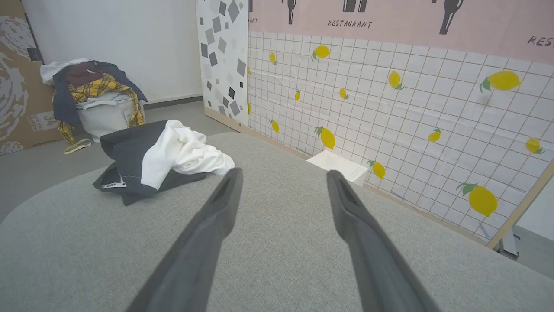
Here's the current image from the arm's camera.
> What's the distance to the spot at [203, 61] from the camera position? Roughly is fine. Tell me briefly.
The camera is separated from the spot at [203, 61] by 56 in.
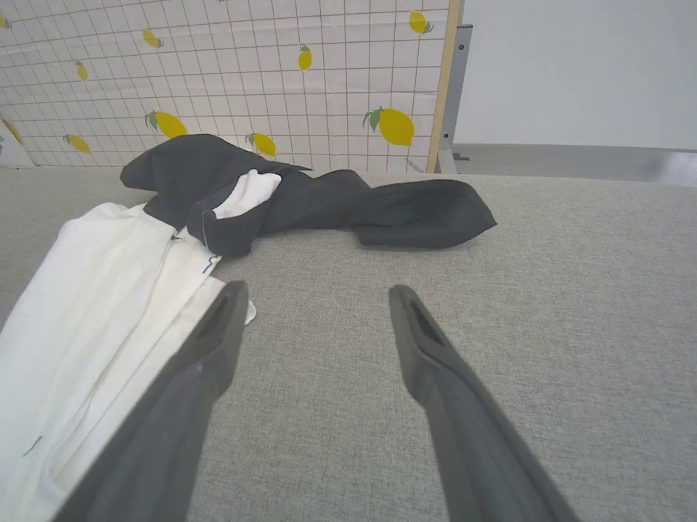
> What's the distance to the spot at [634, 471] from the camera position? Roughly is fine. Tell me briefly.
The camera is separated from the spot at [634, 471] by 7 in.
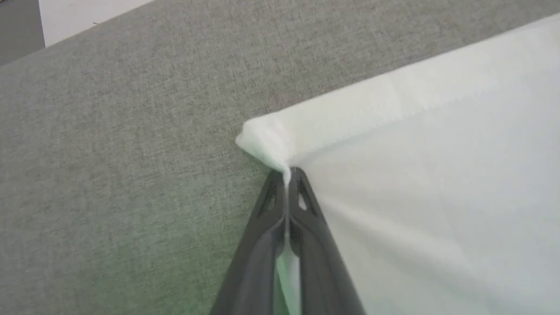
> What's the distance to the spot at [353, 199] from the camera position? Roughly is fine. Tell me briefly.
The camera is separated from the spot at [353, 199] by 4 in.
